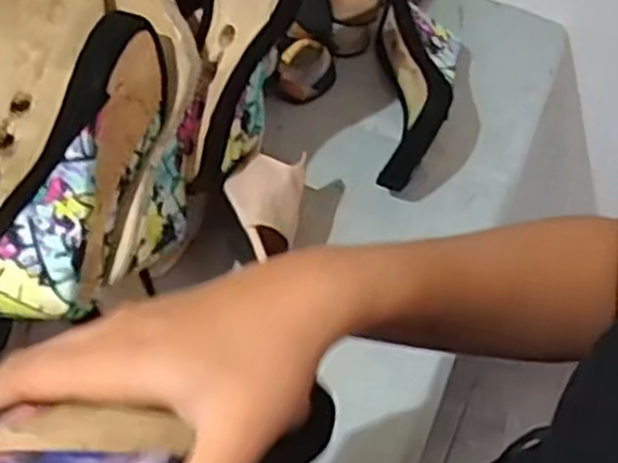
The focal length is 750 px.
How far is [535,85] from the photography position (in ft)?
2.48

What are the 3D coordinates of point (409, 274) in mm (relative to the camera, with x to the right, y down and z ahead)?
(43, 18, 317)

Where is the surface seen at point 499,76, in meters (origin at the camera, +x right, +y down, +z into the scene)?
(0.199, -0.162, 0.760)

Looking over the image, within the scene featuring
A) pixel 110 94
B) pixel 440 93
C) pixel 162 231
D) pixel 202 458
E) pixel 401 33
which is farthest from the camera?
pixel 401 33

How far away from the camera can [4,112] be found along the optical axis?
562 mm

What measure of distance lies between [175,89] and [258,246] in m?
0.13

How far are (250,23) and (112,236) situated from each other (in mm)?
196

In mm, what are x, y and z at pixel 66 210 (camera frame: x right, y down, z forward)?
(-156, -15, 507)

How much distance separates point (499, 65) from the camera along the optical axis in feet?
2.52

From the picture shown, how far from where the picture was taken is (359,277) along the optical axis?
0.30 metres

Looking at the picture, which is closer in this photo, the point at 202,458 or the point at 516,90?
the point at 202,458

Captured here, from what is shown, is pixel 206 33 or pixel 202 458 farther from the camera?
pixel 206 33

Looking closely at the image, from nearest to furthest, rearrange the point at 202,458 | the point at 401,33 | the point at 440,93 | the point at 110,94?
the point at 202,458
the point at 110,94
the point at 440,93
the point at 401,33

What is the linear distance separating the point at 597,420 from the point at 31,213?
0.37 m

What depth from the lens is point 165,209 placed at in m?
0.57

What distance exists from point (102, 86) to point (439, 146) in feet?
1.02

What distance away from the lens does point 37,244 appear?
0.51m

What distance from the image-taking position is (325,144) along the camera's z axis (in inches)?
28.15

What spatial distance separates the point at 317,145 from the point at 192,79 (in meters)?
0.20

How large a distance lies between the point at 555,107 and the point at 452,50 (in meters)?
0.24

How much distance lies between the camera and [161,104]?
0.56 metres

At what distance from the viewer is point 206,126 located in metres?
0.60

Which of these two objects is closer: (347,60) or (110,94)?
(110,94)
